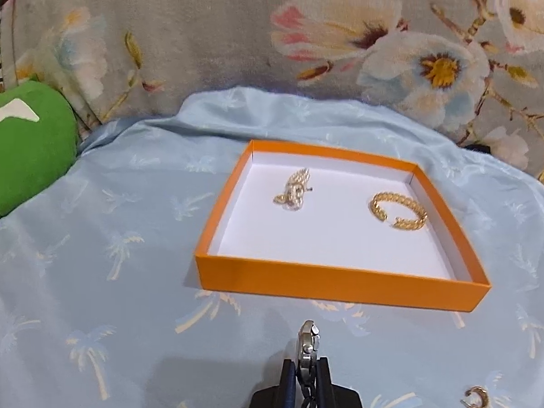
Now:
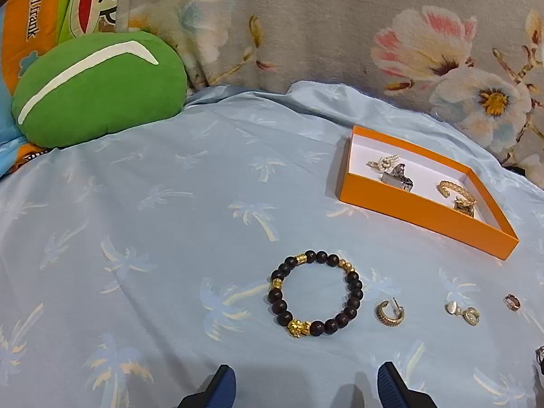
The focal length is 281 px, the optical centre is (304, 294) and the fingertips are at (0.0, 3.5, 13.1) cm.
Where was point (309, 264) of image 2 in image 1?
out of view
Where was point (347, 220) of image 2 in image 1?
[207, 328]
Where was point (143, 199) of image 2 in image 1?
[3, 338]
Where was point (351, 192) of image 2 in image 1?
[212, 278]
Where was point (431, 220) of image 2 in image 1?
[341, 289]
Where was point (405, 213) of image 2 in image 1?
[298, 288]
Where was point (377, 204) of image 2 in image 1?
[253, 285]
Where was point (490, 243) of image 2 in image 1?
[442, 298]
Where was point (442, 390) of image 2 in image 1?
out of view
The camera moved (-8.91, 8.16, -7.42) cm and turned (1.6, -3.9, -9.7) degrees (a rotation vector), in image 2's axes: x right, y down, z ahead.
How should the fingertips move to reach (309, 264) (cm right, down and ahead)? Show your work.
In image 1: out of view, so can't triangulate
Estimated depth ≈ 19.0 cm
Right of the camera = (x - centre x) · depth / focal length = (309 - 304) · 19.0 / 281 = 0.3 cm
Down from the camera = (y - centre y) · depth / focal length = (264 - 294) · 19.0 / 281 = -2.0 cm
Offset = (right, down, depth) - fingertips = (0.3, -2.0, 19.0) - (0.0, 3.5, 13.1) = (0.3, -5.5, 5.9) cm
Would the fingertips close on that exact spot? no
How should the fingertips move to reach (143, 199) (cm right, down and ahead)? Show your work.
In image 1: (3, 338)
Lens distortion: too large to triangulate
Estimated depth ≈ 20.8 cm
Right of the camera ≈ -14.2 cm
Down from the camera ≈ -8.3 cm
Offset = (right, down, depth) - fingertips = (-14.2, -8.3, 20.8) - (0.0, 3.5, 13.1) = (-14.2, -11.8, 7.7) cm
Would the fingertips close on that exact spot? no
